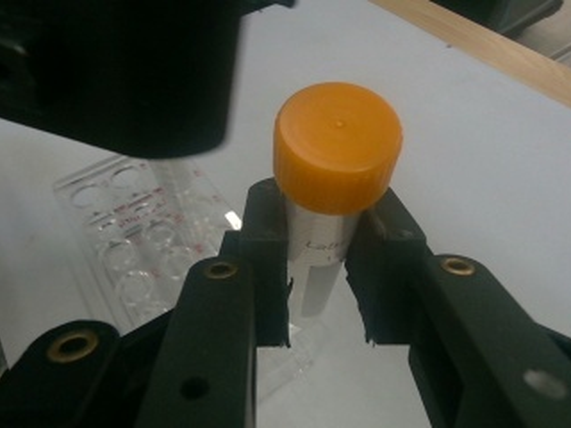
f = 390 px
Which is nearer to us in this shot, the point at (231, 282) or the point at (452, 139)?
Comparing the point at (231, 282) with the point at (452, 139), the nearer to the camera is the point at (231, 282).
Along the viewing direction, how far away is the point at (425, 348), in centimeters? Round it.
The point at (425, 348) sits 7 cm from the camera.
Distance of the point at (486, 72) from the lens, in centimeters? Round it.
The distance between the lens and the point at (486, 72) is 41 cm.
